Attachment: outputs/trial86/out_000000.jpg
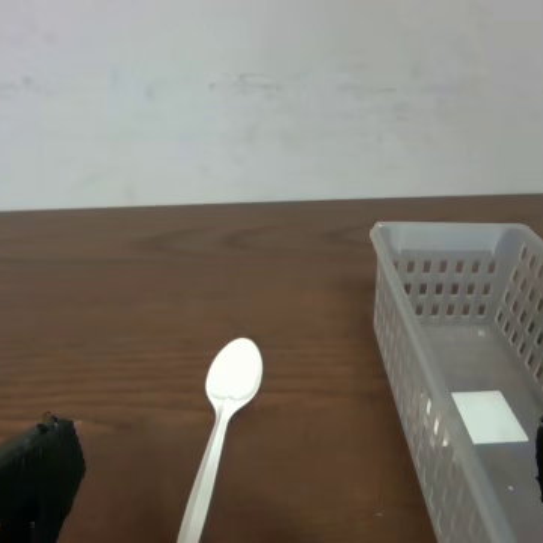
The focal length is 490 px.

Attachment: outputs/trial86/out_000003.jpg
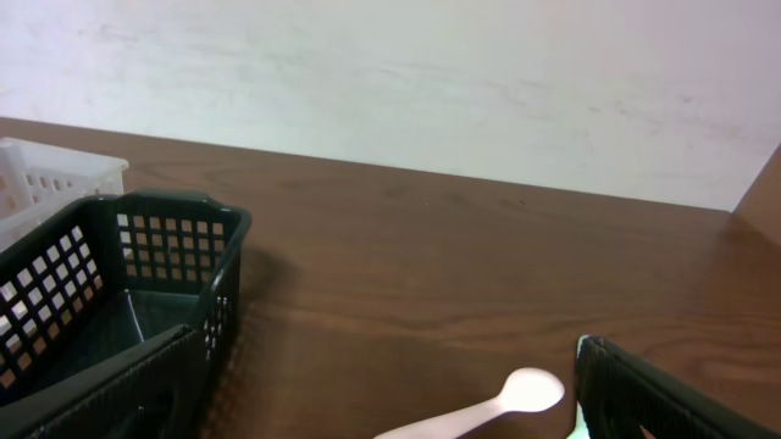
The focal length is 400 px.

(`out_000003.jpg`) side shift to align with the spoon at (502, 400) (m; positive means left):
-0.084
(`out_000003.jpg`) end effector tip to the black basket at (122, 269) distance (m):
0.308
